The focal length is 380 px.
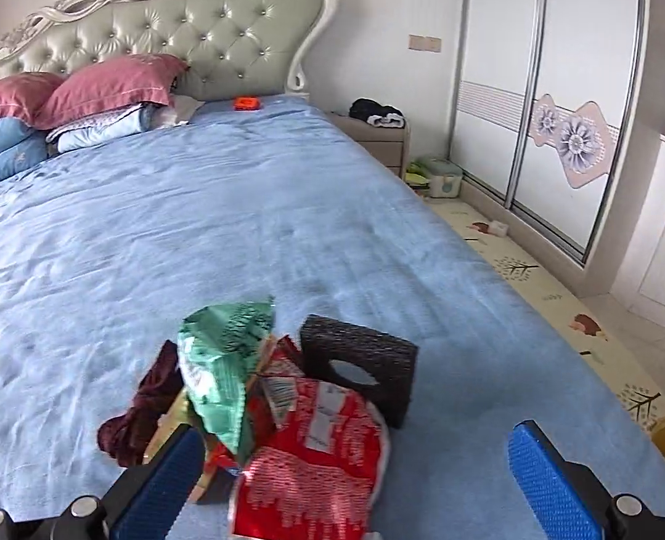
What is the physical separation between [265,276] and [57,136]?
1470mm

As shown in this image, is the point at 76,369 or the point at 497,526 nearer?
the point at 497,526

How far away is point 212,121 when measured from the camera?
1.252m

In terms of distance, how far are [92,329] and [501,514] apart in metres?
0.374

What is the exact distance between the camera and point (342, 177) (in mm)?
679

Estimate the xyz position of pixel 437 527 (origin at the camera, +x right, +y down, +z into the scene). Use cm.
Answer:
(5.6, 13.9, 16.6)

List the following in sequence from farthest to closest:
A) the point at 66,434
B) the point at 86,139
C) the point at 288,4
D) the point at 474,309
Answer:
1. the point at 288,4
2. the point at 86,139
3. the point at 474,309
4. the point at 66,434

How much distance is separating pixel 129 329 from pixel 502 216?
5.854ft

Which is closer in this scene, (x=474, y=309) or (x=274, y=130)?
(x=474, y=309)

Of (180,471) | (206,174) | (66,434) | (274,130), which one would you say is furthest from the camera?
(274,130)

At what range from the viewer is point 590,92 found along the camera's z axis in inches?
43.66

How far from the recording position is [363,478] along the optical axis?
17.9 cm

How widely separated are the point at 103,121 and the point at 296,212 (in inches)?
47.85

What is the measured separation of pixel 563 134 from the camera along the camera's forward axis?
1313mm

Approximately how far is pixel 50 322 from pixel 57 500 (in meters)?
0.222

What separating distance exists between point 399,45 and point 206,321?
212.8cm

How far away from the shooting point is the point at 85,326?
1.051ft

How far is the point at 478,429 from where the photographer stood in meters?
0.228

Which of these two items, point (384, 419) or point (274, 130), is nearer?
point (384, 419)

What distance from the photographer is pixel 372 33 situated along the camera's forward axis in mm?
1773

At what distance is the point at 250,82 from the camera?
5.493ft

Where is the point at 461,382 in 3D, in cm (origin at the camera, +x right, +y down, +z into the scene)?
(9.8, 8.4, 26.7)

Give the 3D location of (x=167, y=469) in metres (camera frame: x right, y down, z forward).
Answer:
(-0.044, 0.050, 0.082)
